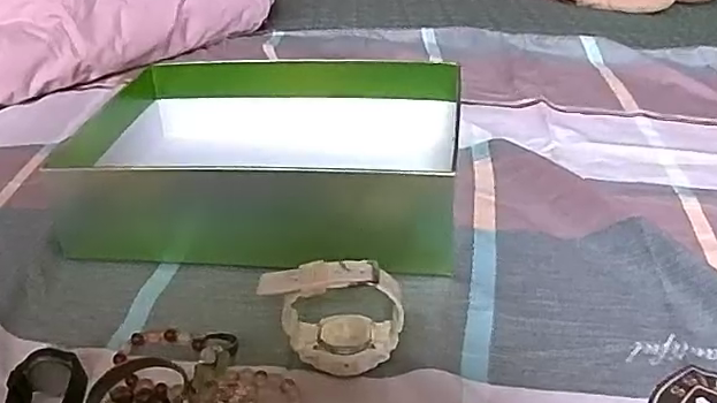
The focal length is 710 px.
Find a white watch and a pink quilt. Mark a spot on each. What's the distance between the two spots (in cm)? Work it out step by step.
White watch: at (345, 342), depth: about 37.3 cm
Pink quilt: at (31, 9), depth: about 68.4 cm
Gap across the image: about 53.6 cm
Depth gap = 68.4 - 37.3 = 31.1 cm
Distance = sqrt(gap across the image^2 + depth gap^2) = sqrt(53.6^2 + 31.1^2) = 62.0 cm
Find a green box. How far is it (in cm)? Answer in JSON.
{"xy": [236, 175], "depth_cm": 40.7}
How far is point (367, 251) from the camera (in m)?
0.43
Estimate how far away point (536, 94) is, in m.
0.69
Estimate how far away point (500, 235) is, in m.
0.48
